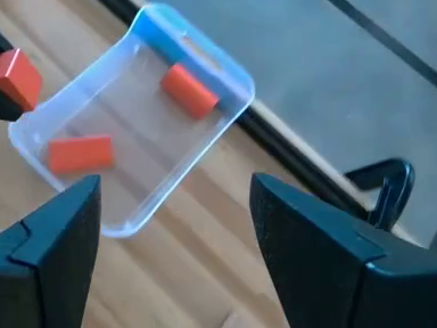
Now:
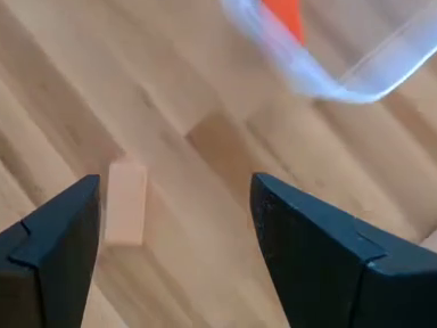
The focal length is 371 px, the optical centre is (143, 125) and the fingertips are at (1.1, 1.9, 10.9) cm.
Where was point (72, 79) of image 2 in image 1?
out of view
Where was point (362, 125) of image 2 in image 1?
[152, 244]
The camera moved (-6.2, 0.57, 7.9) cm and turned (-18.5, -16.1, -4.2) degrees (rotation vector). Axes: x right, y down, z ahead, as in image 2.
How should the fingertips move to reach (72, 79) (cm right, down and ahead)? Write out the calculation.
In image 1: out of view, so can't triangulate
Depth by eye: about 31.2 cm
Right of the camera = (x - centre x) * depth / focal length = (72 - 143) * 31.2 / 371 = -6.0 cm
Down from the camera = (y - centre y) * depth / focal length = (79 - 125) * 31.2 / 371 = -3.9 cm
From the fingertips = (right, down, depth) - fingertips = (-6.0, -3.9, 31.2) - (1.1, 1.9, 10.9) = (-7.1, -5.8, 20.3) cm
Would the fingertips close on that exact spot? no
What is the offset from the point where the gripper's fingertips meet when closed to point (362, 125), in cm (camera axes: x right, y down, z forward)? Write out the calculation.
In image 1: (152, 244)
Lens distortion: small
Without the rotation = (152, 244) rotated by (18.5, 16.1, 4.2) degrees = (253, 126)
Disparity in x = 253 - 362 = -109 px
Pixels from centre = 253 - 143 = 110 px
Depth = (focal length * move right - pixels from centre * move ahead) / disparity = (371 * (-6.2) - 110 * 7.9) / (-109) = (-2300.2 - 869) / (-109) = -3169.2 / (-109) = 29.1 cm
Right of the camera = (x - centre x) * depth / focal length = (362 - 143) * 29.1 / 371 = 17.2 cm
Down from the camera = (y - centre y) * depth / focal length = (125 - 125) * 29.1 / 371 = 0.0 cm
From the fingertips = (right, down, depth) - fingertips = (17.2, 0.0, 29.1) - (1.1, 1.9, 10.9) = (16.1, -1.9, 18.2) cm
Would the fingertips close on that exact spot? no
